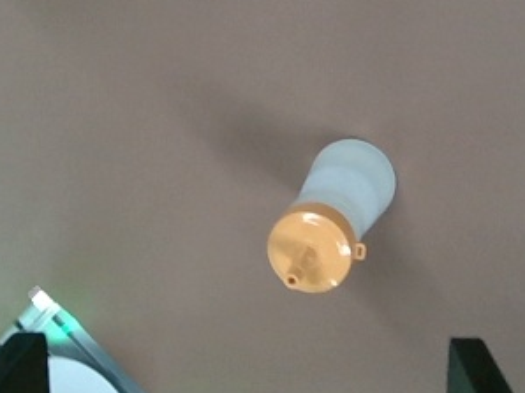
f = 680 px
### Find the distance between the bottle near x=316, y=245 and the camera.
around 42 centimetres

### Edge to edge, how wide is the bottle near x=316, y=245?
around 5 centimetres

